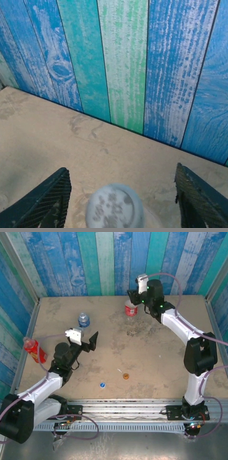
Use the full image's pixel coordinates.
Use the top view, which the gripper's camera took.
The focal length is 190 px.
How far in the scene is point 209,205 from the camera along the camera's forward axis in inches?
2.30

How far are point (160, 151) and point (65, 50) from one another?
0.314 metres

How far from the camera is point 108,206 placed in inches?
3.57

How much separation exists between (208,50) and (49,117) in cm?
42.1

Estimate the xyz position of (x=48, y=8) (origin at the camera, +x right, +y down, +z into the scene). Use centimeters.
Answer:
(-13.3, -21.4, 37.7)

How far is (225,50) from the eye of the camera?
0.256m

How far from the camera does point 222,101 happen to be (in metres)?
0.305

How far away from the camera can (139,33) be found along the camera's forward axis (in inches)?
12.15

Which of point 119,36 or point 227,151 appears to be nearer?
point 119,36

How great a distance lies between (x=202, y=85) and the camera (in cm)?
30.8

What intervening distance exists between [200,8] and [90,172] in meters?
0.345

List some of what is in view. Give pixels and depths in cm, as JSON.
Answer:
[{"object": "white cap", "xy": [115, 207], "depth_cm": 9.0}]

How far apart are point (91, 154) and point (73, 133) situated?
0.083 m

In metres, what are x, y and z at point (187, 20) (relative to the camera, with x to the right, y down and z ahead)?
(0.104, -0.133, 0.257)

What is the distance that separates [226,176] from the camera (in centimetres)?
35.4

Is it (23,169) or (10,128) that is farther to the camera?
(10,128)

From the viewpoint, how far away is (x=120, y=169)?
0.389 m

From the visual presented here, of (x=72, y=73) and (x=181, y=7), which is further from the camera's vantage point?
(x=72, y=73)
